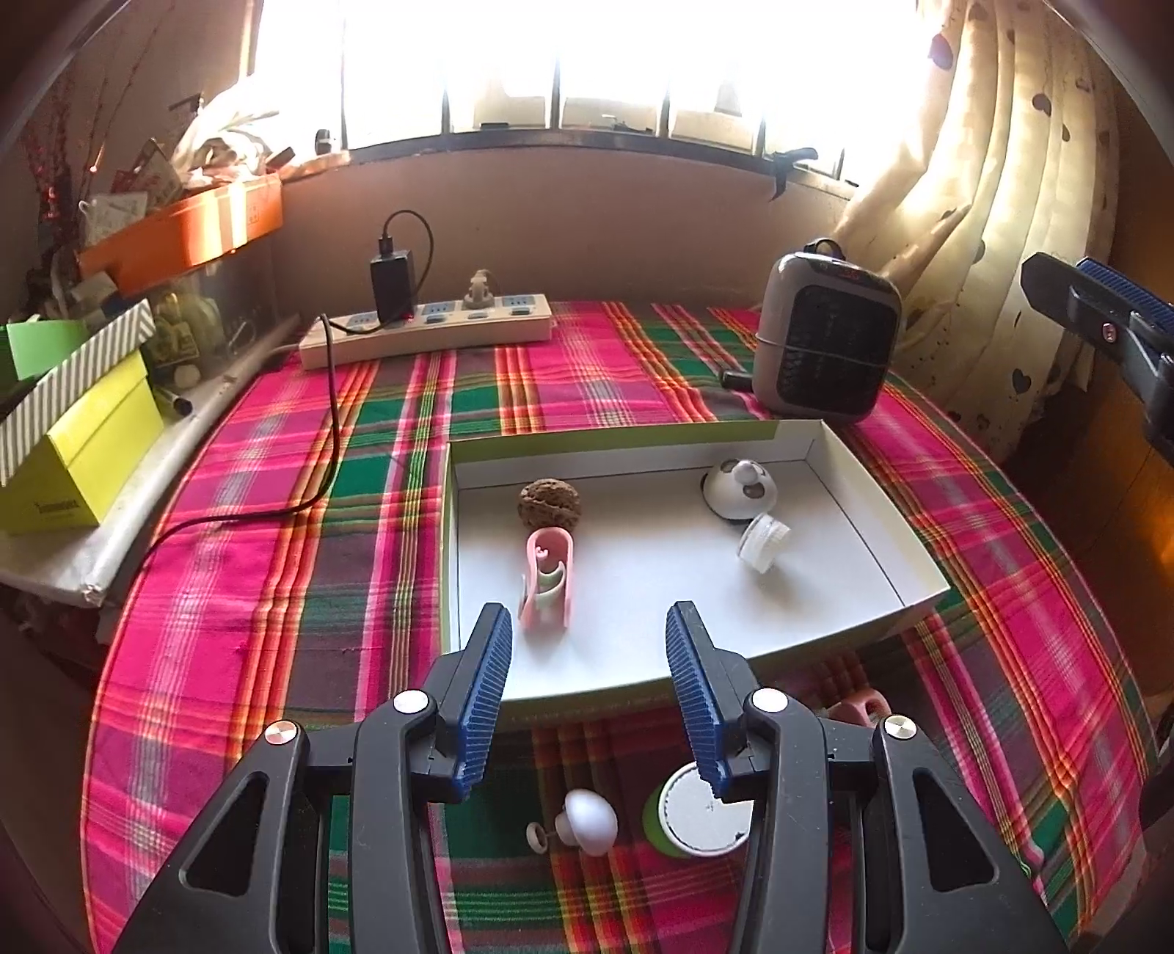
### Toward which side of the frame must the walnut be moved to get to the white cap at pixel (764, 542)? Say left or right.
right

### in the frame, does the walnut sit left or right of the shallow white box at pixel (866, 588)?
left

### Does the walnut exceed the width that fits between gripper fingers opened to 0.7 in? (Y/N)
Y

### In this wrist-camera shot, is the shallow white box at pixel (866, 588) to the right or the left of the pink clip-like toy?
right

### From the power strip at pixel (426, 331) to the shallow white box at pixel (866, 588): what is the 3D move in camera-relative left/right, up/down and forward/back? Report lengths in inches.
right 12.0 in / down 8.1 in / back 6.5 in

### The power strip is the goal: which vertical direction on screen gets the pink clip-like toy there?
up

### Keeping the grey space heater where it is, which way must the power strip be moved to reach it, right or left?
right

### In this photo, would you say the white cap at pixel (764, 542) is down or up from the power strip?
down

